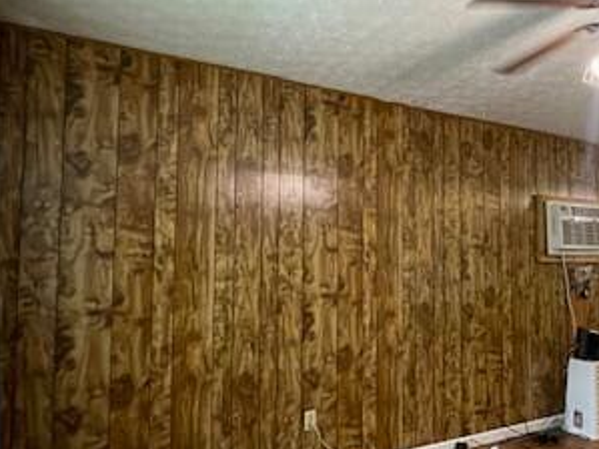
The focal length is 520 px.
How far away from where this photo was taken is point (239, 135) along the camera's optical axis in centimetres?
296

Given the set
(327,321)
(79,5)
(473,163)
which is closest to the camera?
(79,5)

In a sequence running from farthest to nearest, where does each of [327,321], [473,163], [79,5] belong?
[473,163] > [327,321] > [79,5]

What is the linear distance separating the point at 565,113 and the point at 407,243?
1.47 metres

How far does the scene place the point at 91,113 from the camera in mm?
2728

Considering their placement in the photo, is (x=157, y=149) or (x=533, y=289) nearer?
(x=157, y=149)

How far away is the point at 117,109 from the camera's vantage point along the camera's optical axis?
2771 millimetres

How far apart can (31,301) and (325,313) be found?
1407mm

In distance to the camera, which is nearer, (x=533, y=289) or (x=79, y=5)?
(x=79, y=5)

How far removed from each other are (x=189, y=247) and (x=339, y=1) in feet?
4.68

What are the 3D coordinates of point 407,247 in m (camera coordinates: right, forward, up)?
(0.73, 3.32, -0.15)

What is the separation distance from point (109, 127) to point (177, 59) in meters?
0.50

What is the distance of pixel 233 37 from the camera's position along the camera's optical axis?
2.57 meters

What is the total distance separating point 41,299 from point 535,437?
315 cm

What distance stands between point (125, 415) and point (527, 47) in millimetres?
2609

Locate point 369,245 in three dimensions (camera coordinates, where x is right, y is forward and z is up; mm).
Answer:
(466, 3214, -135)

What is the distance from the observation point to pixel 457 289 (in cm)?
345

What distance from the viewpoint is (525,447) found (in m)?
3.26

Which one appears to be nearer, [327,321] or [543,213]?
[327,321]

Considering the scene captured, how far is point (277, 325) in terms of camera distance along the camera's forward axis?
2939 millimetres

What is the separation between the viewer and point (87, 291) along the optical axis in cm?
265

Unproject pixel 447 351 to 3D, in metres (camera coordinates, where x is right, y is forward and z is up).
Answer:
(1.03, 3.38, -0.88)

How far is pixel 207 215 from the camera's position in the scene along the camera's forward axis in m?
2.87
